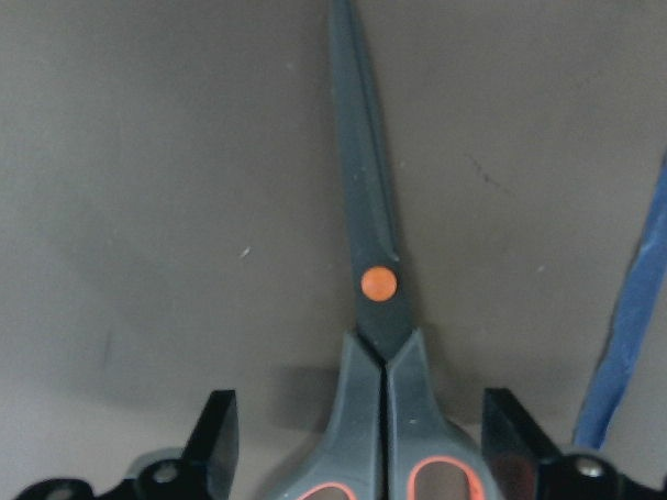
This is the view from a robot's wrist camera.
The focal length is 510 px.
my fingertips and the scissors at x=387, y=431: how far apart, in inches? 0.4 inches
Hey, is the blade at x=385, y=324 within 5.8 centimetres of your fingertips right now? yes
